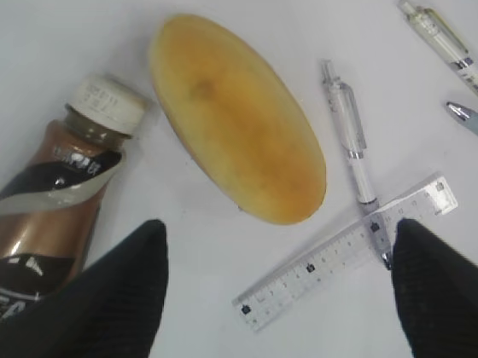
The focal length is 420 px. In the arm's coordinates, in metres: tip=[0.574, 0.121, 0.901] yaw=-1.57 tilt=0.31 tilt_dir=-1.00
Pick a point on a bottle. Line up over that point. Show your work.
Bottle: pixel (49, 204)
Going straight down, the gripper lands at: (236, 175)
Gap right in the image ~ -0.081 m
Gap up in the image ~ -0.011 m
Image right, in the arm's axes = (cos(yaw), sin(yaw)) = (cos(-1.57), sin(-1.57)) = (0.001, -1.000)
Image up, in the arm's axes = (-sin(yaw), cos(yaw)) = (1.000, 0.001)
Move = gap right * image right + gap up * image up = -0.081 * (0.001, -1.000) + (-0.011) * (1.000, 0.001) = (-0.011, 0.081) m
Goal = tip + move = (0.574, 0.121) + (-0.011, 0.081) = (0.563, 0.202) m
Length of the move = sqrt((-0.011)**2 + 0.081**2) = 0.082 m
Lined up before moving (within 0.02 m)? 0.082 >= 0.02, so no
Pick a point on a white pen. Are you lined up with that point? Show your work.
White pen: pixel (344, 110)
Going straight down, the gripper lands at: (236, 175)
Gap right in the image ~ 0.075 m
Gap up in the image ~ 0.022 m
Image right, in the arm's axes = (cos(yaw), sin(yaw)) = (cos(-1.57), sin(-1.57)) = (0.001, -1.000)
Image up, in the arm's axes = (-sin(yaw), cos(yaw)) = (1.000, 0.001)
Move = gap right * image right + gap up * image up = 0.075 * (0.001, -1.000) + 0.022 * (1.000, 0.001) = (0.022, -0.075) m
Goal = tip + move = (0.574, 0.121) + (0.022, -0.075) = (0.596, 0.046) m
Length of the move = sqrt(0.022**2 + (-0.075)**2) = 0.078 m
Lined up (within 0.02 m)? 0.078 >= 0.02, so no
